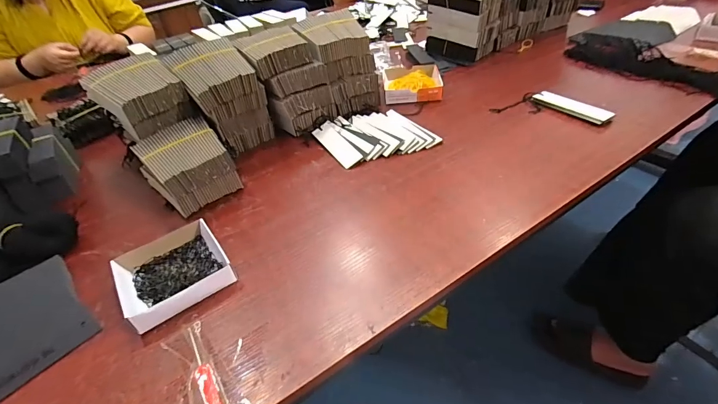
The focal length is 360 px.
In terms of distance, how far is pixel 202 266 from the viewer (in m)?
0.413

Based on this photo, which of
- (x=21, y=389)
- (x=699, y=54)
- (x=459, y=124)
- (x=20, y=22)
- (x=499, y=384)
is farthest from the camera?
(x=20, y=22)

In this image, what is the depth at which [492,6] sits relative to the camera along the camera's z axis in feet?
2.510

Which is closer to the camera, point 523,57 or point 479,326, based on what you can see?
point 523,57

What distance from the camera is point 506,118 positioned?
0.606 metres

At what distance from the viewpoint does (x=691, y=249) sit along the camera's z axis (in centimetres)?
65.6

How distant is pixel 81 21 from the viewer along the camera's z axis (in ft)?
4.011

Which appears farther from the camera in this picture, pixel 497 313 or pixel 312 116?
pixel 497 313

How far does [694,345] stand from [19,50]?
220.2cm

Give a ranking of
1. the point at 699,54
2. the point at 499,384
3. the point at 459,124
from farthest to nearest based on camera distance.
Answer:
the point at 499,384
the point at 699,54
the point at 459,124

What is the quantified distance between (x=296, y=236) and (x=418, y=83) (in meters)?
0.426

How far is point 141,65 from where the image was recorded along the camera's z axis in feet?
1.795

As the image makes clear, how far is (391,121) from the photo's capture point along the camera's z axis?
0.608 metres

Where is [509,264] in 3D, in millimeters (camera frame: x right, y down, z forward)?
(442, 184, 1044)

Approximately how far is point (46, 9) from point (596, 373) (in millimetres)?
1987

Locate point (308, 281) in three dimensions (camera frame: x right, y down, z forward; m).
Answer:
(-0.054, 0.085, 0.382)

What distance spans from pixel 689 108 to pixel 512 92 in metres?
0.268

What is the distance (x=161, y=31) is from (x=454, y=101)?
177.3cm

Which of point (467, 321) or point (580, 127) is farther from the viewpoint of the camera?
point (467, 321)

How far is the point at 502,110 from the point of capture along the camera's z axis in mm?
627

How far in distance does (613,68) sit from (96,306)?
944 mm

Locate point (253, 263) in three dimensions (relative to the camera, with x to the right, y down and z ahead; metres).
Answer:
(-0.122, 0.072, 0.412)

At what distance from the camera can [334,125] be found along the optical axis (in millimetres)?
613
